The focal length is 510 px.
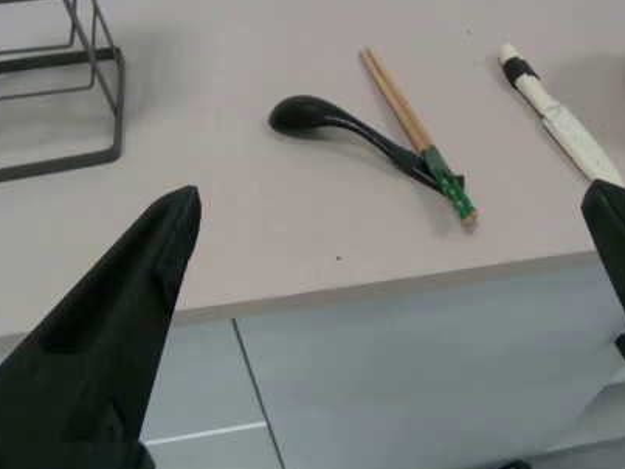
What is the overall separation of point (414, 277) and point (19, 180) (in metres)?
0.29

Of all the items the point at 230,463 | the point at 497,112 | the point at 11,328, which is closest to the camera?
the point at 11,328

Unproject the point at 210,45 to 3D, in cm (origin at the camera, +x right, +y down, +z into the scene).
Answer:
(-9.9, -18.3, 50.0)

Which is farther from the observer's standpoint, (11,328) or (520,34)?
(520,34)

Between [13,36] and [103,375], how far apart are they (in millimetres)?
562

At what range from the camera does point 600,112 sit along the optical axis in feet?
1.32

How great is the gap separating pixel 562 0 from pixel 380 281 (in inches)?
17.60

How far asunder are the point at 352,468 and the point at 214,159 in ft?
1.49

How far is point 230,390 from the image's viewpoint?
0.41 metres

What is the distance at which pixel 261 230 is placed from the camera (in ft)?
1.10

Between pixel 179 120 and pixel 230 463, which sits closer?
pixel 179 120

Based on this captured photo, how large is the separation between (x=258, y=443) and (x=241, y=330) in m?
0.23

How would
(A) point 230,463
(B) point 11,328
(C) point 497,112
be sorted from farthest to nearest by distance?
(A) point 230,463
(C) point 497,112
(B) point 11,328

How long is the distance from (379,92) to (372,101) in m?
0.02

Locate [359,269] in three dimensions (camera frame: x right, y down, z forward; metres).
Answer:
(0.028, 0.022, 0.309)

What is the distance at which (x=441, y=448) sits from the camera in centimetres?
63.6

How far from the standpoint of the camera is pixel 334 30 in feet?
1.68

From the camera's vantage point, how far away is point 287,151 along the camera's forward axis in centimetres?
38.7

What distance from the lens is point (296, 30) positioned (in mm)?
516

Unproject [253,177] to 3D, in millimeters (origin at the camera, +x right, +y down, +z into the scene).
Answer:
(-42, -40, 369)

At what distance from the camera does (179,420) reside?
0.44 metres

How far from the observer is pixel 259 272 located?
1.022ft

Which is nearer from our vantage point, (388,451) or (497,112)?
(497,112)
